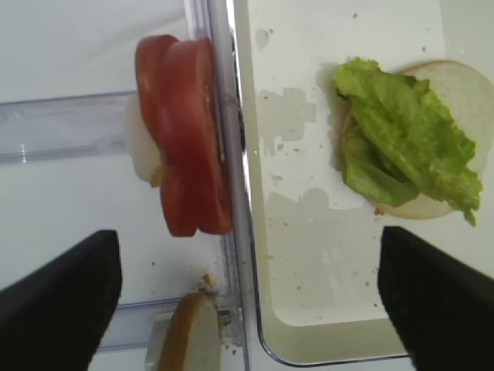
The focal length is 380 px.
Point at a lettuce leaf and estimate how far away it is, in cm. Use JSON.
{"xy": [409, 138], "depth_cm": 18.0}
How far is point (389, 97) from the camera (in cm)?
19.0
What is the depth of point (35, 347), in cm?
7.3
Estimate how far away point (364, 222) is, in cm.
24.0
